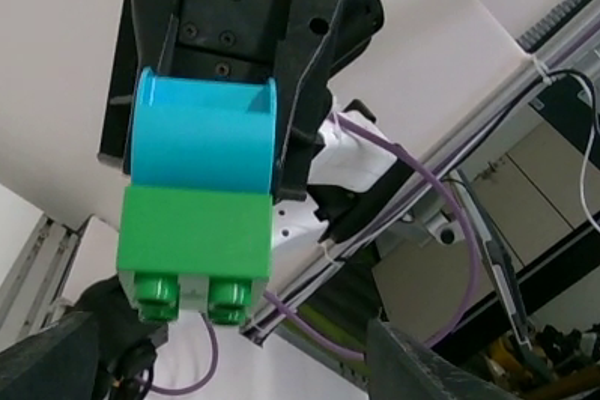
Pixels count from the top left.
width (the green lego near (193,247)) ... 32 millimeters
distance camera to the green lego near (193,247) ... 125 millimeters
